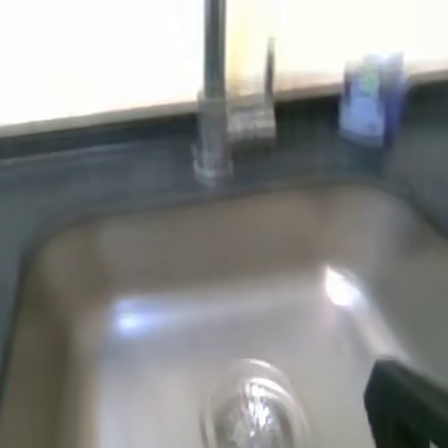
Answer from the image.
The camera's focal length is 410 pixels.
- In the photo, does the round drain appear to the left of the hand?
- No
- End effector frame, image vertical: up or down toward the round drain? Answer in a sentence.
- To aim directly at the round drain, the end effector must shift, in its own camera frame, down.
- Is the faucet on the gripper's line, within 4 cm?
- No
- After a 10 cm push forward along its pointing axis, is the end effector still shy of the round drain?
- Yes
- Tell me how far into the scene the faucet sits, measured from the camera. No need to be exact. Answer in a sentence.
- Relative to the camera, the faucet sits at a depth of 48 cm.
